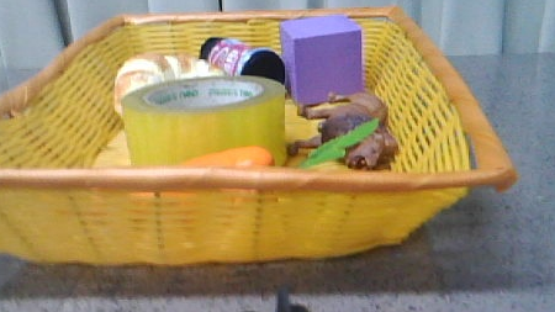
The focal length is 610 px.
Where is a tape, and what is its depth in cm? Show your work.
Location: (179, 121)
Endpoints: (123, 120), (284, 120)
Size in the image = 284 - 123 = 161 px
True size ≈ 10.3 cm
Distance = focal length * true size / size in the image = 610 * 10.3 / 161 = 39.0 cm
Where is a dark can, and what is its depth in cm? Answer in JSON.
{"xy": [231, 56], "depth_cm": 53.5}
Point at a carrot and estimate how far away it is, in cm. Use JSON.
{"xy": [247, 156], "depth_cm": 31.8}
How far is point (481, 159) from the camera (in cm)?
26.7
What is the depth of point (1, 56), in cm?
77.2
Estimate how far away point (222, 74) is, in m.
0.52
